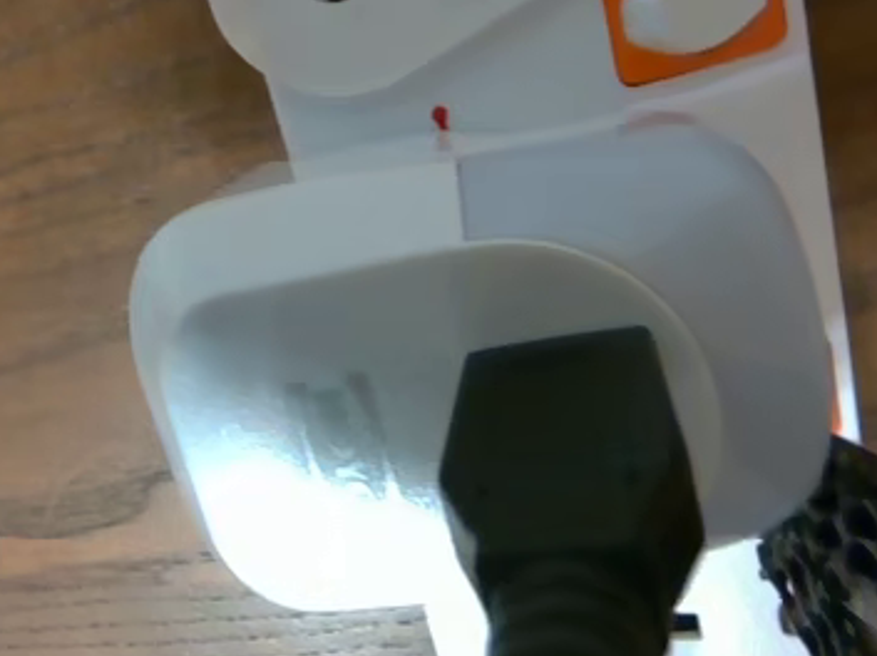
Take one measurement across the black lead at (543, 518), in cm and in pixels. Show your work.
Actual size ≈ 1.5 cm
Endpoints: (455, 536), (694, 488)
Apparent size = √((694 - 455)² + (536 - 488)²) = 244 px
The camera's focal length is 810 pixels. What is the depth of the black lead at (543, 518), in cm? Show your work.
Depth = focal length · actual size / apparent size = 810 · 1.5 / 244 = 5.0 cm
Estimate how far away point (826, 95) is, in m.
0.112
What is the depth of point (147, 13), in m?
0.130
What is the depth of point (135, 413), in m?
0.155
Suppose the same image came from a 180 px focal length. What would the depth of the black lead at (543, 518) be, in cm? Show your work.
Depth = focal length · actual size / apparent size = 180 · 1.5 / 244 = 1.1 cm
